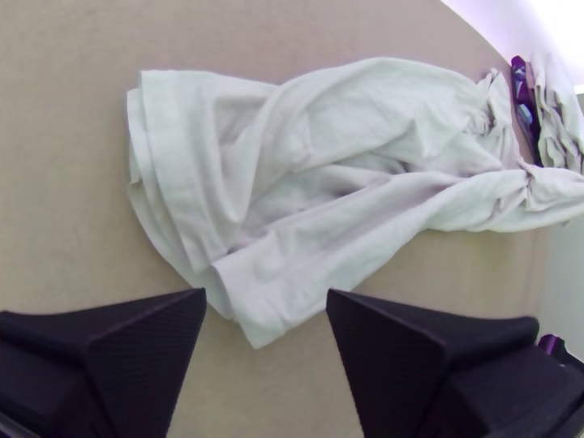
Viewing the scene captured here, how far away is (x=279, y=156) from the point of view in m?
0.168

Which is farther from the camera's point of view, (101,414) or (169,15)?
(169,15)

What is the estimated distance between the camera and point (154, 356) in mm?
62

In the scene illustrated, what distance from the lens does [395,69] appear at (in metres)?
0.242

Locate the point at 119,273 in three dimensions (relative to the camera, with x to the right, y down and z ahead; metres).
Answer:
(-0.105, 0.034, 0.145)

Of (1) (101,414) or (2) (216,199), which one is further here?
(2) (216,199)

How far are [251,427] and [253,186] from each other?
195 millimetres

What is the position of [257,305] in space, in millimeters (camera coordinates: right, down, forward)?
(-19, 49, 152)

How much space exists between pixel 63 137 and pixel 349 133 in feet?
0.662

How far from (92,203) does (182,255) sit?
0.218 ft

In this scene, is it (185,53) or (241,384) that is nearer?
(185,53)

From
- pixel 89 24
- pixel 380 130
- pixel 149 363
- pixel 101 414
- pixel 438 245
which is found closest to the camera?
pixel 101 414

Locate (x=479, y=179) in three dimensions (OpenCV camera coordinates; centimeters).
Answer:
(19.7, -4.1, 24.2)

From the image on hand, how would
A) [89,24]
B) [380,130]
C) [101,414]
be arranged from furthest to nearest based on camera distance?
[380,130]
[89,24]
[101,414]

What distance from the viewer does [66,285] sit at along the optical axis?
129 millimetres

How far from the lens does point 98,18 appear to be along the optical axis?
0.126 meters

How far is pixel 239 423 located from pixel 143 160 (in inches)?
8.25

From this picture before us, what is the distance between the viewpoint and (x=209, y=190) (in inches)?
5.87

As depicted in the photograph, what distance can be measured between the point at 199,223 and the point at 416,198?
0.556ft

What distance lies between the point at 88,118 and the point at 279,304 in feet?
0.547

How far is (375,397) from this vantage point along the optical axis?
0.225 feet

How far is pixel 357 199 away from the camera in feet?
0.626

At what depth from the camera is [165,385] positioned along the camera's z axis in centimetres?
6.8
